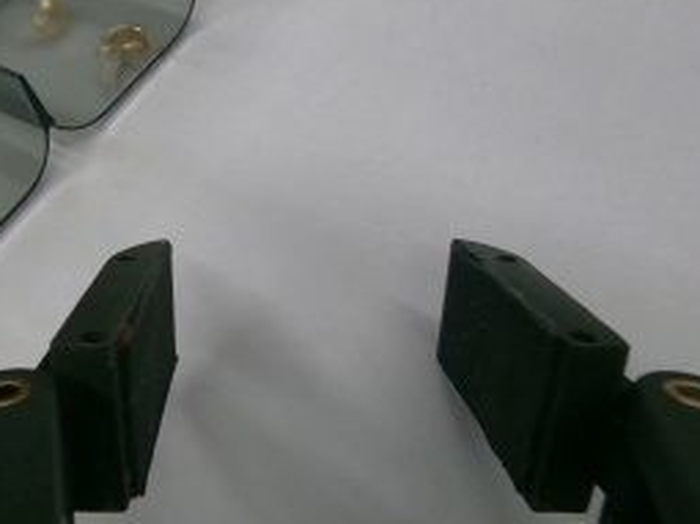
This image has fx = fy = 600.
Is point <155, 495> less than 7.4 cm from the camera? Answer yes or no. No
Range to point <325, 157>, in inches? 5.4 in
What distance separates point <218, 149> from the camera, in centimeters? 13.9 cm
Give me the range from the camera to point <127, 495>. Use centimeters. 6.8 cm
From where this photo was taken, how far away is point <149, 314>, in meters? 0.078 m
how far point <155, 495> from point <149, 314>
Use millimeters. 40 mm
